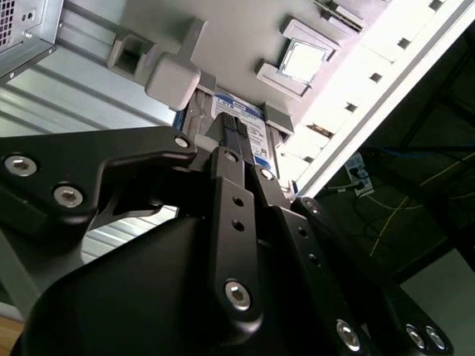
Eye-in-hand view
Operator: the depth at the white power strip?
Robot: 130.8 cm
